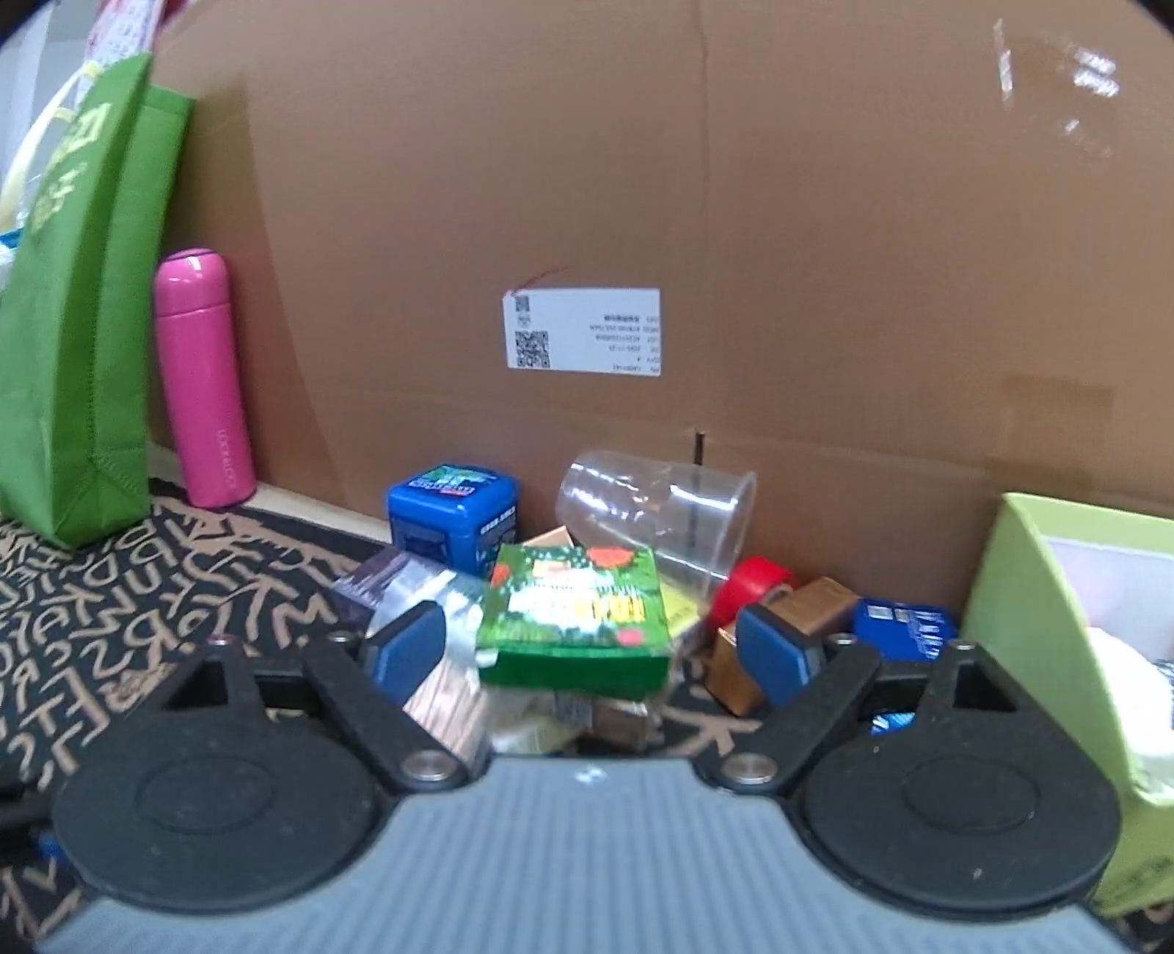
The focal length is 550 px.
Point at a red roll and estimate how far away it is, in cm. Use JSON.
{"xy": [756, 588], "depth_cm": 22.4}
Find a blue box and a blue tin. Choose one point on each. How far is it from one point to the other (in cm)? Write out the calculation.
Blue box: pixel (903, 624), depth ≈ 22.4 cm
Blue tin: pixel (456, 522), depth ≈ 25.5 cm
Difference in the image plane ≈ 21.9 cm
Depth difference = 25.5 - 22.4 = 3.1 cm
Distance = √(difference in the image plane² + depth difference²) = √(21.9² + 3.1²) = 22.1 cm
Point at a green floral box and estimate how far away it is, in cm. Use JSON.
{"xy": [577, 624], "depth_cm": 16.3}
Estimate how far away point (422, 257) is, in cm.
26.3
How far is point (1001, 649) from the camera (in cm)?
16.6
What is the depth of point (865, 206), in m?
0.180
